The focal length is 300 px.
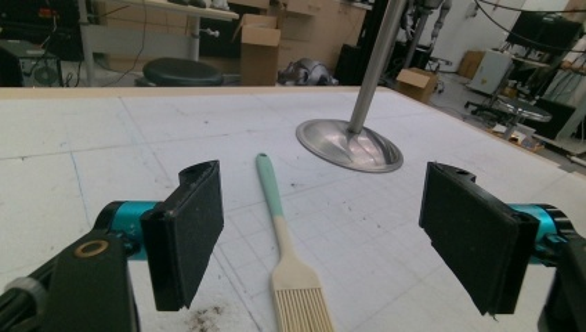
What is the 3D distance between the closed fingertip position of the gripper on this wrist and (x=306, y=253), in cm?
12.4

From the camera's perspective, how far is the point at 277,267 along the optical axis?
0.206 m

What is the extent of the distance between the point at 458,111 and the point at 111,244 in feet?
12.413

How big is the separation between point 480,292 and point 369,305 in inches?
5.32

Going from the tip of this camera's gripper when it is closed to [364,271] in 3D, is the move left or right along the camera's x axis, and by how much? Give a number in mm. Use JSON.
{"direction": "right", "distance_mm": 42}

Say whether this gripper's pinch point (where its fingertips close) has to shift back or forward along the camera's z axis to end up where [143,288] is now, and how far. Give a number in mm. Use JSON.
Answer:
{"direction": "forward", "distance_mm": 60}

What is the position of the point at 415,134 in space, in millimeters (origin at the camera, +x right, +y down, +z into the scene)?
(206, -52, 505)

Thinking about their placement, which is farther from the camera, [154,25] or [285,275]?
[154,25]

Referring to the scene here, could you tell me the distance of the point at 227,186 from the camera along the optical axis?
27.5 centimetres

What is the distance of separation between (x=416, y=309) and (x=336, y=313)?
58 mm

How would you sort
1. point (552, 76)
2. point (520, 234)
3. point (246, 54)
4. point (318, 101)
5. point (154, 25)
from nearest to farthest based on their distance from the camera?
point (520, 234) → point (318, 101) → point (154, 25) → point (246, 54) → point (552, 76)

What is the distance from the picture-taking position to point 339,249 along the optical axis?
0.234 meters

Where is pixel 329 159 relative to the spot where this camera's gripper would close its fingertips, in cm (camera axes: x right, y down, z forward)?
(3.3, -1.5, 24.1)

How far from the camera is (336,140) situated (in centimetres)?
39.3

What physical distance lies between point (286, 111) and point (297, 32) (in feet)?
9.012

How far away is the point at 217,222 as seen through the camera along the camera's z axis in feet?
0.311

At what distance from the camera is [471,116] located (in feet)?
10.616

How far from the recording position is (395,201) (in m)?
0.311

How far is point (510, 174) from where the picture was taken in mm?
440

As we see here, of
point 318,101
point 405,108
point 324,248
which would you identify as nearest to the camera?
point 324,248

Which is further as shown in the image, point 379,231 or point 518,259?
point 379,231

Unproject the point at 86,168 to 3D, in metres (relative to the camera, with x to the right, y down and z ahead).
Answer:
(-0.178, 0.002, 0.257)

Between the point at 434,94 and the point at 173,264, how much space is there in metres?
4.247

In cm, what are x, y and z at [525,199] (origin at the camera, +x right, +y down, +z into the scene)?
(29.6, 4.3, 37.8)

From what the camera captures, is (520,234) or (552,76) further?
(552,76)

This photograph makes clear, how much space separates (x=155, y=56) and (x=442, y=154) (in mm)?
1879

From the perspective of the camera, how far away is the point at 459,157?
1.504 feet
